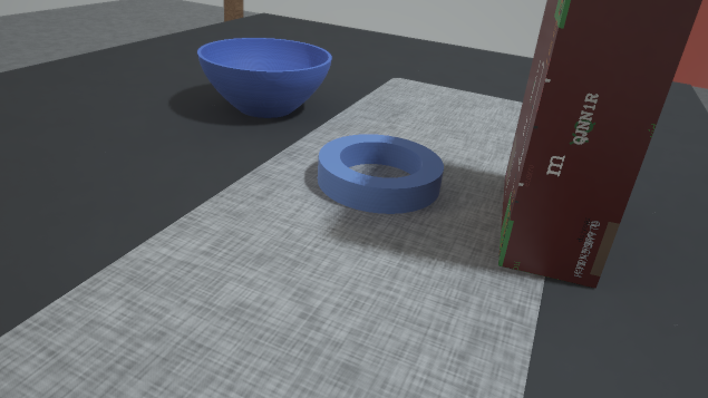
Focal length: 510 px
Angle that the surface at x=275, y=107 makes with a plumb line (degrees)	42
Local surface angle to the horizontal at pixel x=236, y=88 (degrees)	62
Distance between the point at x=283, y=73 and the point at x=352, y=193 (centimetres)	18
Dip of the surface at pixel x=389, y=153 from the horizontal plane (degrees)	90
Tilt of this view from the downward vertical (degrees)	60
